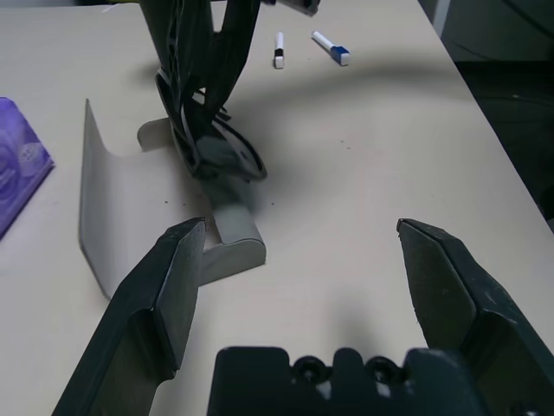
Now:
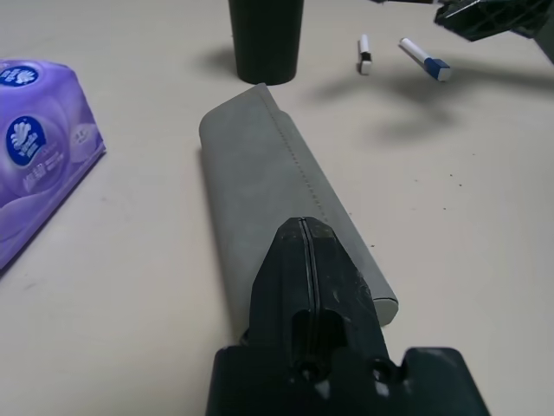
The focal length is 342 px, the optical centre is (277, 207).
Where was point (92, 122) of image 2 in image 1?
[37, 141]
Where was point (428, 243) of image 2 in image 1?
[317, 195]
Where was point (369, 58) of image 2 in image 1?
[281, 54]
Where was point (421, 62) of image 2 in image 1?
[328, 51]
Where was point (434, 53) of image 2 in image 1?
[341, 41]
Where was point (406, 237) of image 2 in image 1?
[301, 193]
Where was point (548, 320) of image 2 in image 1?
[398, 234]
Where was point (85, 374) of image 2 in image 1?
[53, 326]
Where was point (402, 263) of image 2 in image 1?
[296, 213]
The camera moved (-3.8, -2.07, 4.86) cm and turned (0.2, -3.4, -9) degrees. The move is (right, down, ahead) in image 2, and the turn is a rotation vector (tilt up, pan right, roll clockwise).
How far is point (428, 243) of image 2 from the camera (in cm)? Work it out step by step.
Match in image 1: (317, 195)
Lens distortion: small
Corrected for the turn = (317, 195) rotated by (-0.2, 3.4, 9) degrees = (339, 204)
Parallax in x = 339 - 428 = -89 px
Pixels from centre = 339 - 277 = 62 px
Depth = (focal length × move right - pixels from centre × move ahead) / parallax = (342 × (-3.8) - 62 × 4.86) / (-89) = (-1299.6 - 301.32) / (-89) = -1600.92 / (-89) = 18.0 cm
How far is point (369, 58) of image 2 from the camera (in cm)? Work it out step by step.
Match in image 1: (281, 54)
Lens distortion: small
Corrected for the turn = (281, 54) rotated by (-0.2, 3.4, 9) degrees = (325, 59)
Parallax in x = 325 - 369 = -44 px
Pixels from centre = 325 - 277 = 48 px
Depth = (focal length × move right - pixels from centre × move ahead) / parallax = (342 × (-3.8) - 48 × 4.86) / (-44) = (-1299.6 - 233.28) / (-44) = -1532.88 / (-44) = 34.8 cm
